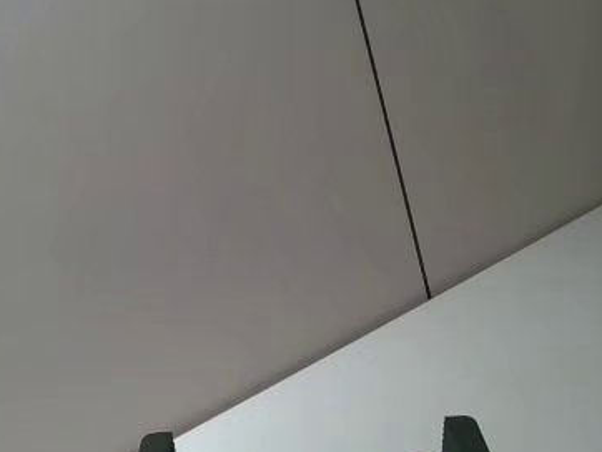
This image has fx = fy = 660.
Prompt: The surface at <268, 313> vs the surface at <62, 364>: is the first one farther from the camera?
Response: Yes.

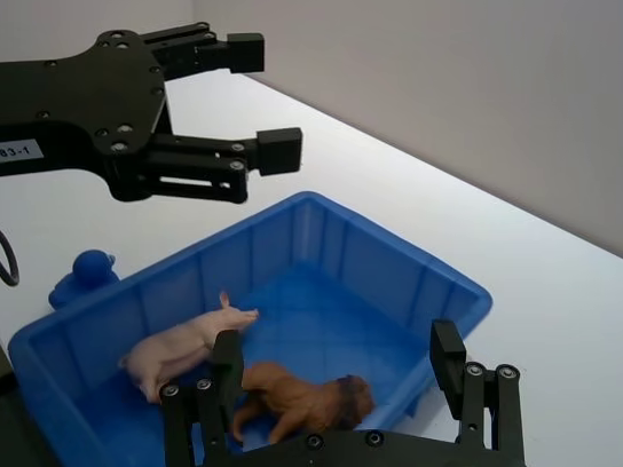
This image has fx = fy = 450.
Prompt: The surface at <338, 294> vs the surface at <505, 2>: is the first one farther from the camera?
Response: No.

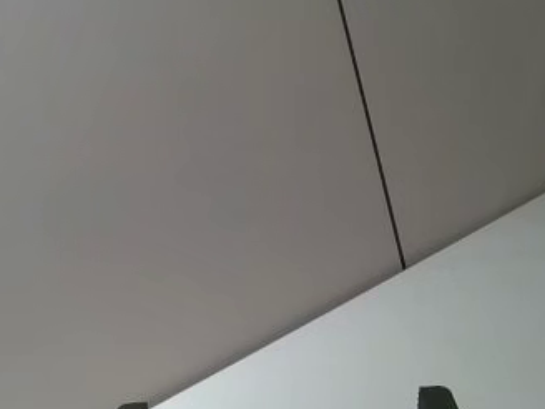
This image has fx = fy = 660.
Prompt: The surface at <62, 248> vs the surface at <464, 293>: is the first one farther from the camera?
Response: No.

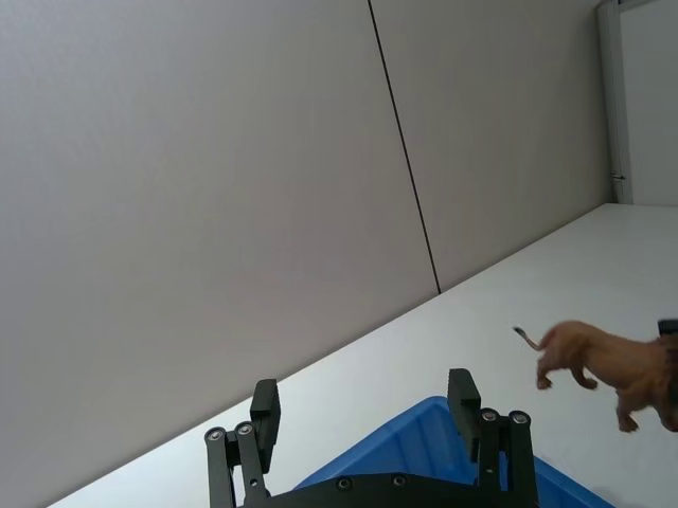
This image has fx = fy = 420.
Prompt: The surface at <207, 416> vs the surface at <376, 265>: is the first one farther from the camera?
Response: No.

